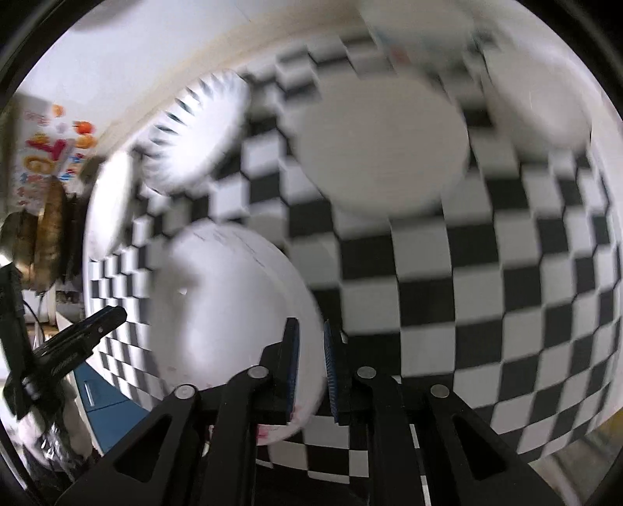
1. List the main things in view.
Several whitish plates and dishes, a checkered surface, black gripper fingers, a colorful printed item, and part of a blue cabinet.
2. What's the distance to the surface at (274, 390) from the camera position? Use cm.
6.9 cm
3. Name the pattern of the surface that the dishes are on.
black and white checkered
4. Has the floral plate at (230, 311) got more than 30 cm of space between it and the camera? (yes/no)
no
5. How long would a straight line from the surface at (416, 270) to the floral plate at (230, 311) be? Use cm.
14.1 cm
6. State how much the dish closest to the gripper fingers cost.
I can't tell what that dish cost from the photo.
